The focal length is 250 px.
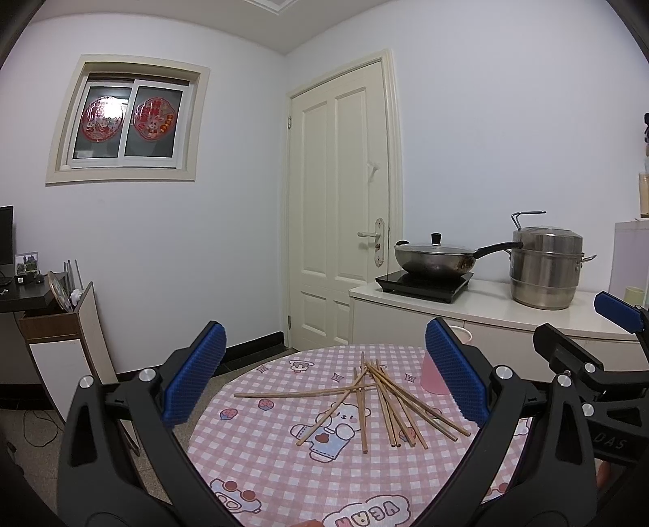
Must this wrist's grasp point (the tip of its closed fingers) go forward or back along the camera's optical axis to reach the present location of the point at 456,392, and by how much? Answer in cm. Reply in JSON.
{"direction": "back", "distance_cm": 5.3}

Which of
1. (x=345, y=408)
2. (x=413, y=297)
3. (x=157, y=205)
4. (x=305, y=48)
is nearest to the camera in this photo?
(x=345, y=408)

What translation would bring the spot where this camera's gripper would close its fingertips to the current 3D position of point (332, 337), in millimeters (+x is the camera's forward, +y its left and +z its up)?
(1482, -35, -551)

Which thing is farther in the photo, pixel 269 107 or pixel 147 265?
pixel 269 107

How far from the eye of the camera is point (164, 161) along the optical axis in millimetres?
1300

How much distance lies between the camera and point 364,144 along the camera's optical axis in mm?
1332

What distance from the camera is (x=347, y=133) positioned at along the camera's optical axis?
1.403m

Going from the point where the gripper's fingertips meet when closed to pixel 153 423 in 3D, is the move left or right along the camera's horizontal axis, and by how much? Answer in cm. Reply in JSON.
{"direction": "left", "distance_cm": 4.9}

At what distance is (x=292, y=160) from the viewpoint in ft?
5.760

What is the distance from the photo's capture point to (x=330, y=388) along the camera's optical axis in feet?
1.327

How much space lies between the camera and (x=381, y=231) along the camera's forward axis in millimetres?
1301

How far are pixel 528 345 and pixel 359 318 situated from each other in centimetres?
54.9

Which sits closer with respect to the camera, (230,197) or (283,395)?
(283,395)

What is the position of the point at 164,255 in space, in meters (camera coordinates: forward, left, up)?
(1.298, 0.991, -0.034)

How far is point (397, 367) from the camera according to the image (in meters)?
0.470

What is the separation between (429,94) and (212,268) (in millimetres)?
1660

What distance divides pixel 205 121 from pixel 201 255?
2.973 feet

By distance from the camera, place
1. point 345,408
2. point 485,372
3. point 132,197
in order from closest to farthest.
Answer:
point 485,372, point 345,408, point 132,197

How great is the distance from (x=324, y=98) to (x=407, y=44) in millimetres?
694

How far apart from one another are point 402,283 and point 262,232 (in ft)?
4.177

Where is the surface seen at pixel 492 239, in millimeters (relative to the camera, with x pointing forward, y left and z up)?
(916, -718, 45)

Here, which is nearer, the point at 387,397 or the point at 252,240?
the point at 387,397

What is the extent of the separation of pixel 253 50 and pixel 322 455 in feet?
7.835

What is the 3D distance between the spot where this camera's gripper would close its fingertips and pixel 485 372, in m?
0.085

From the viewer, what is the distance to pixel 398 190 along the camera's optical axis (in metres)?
1.211

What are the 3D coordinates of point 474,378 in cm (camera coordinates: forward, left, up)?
(6.8, -5.2, -4.5)

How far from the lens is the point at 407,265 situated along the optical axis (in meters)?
0.841
